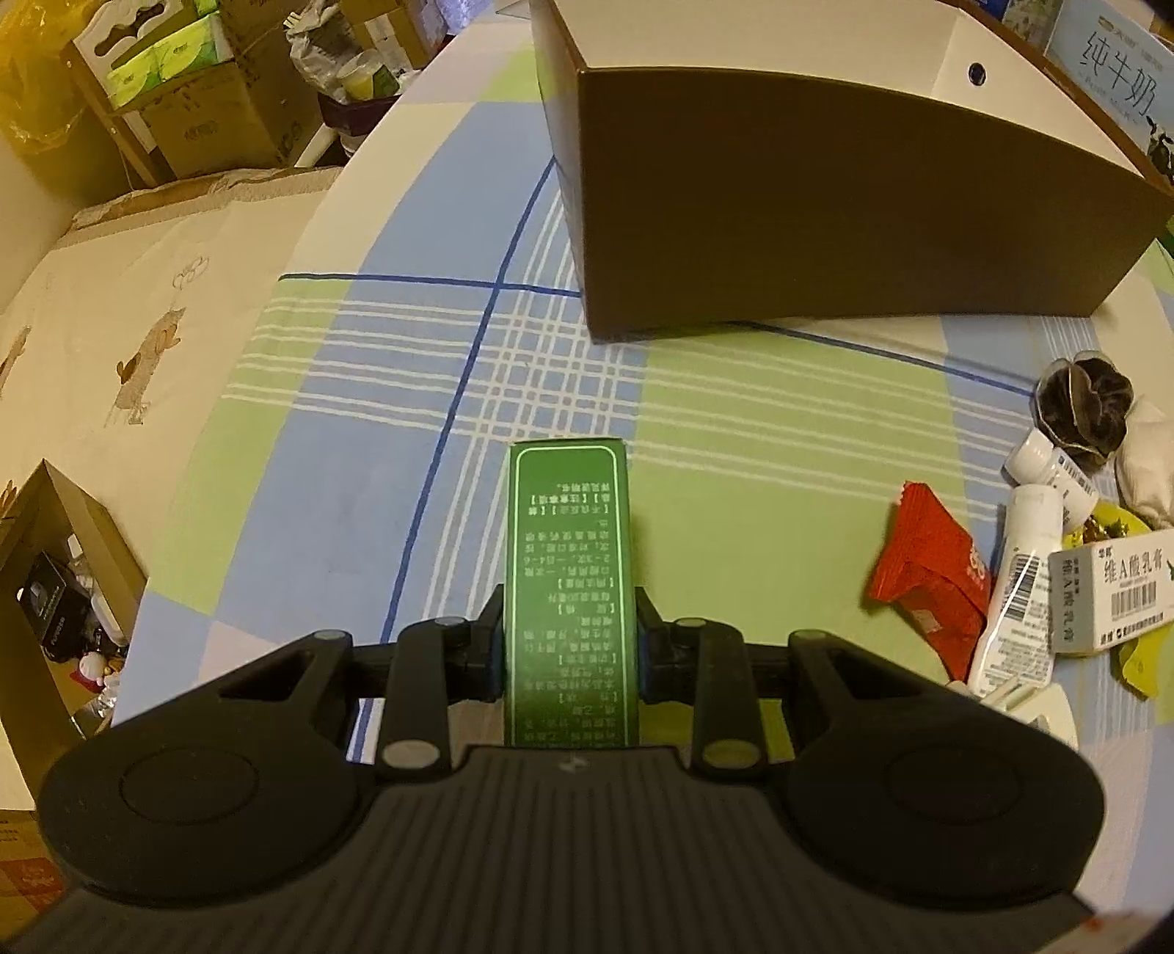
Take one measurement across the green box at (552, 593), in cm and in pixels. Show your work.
Actual size: about 2.8 cm
Opposite edges: (505, 595), (632, 592)
Apparent size = sqrt((632 - 505)^2 + (595 - 592)^2) = 127 px
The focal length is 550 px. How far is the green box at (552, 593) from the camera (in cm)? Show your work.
Depth = focal length * actual size / apparent size = 550 * 2.8 / 127 = 12.1 cm
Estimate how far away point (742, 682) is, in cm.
7.9
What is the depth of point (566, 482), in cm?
13.0
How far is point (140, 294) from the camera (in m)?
0.658
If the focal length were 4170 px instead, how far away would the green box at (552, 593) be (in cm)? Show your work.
Depth = focal length * actual size / apparent size = 4170 * 2.8 / 127 = 91.9 cm
